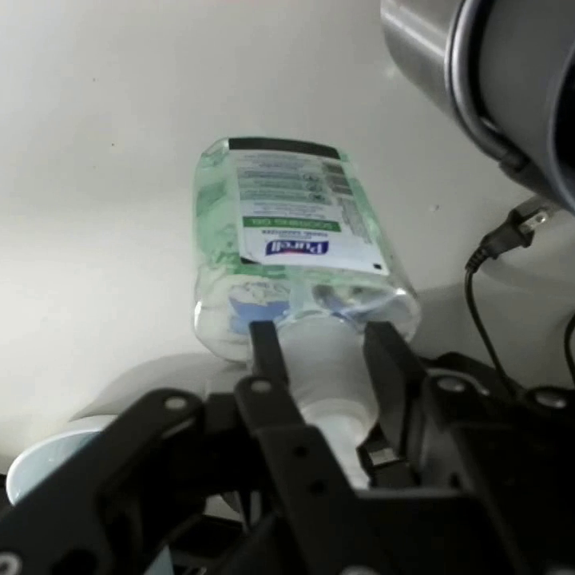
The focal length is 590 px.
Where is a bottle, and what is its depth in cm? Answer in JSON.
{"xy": [297, 262], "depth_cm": 17.2}
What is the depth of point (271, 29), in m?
0.269
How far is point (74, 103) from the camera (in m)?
0.280
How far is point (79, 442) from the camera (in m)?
0.427
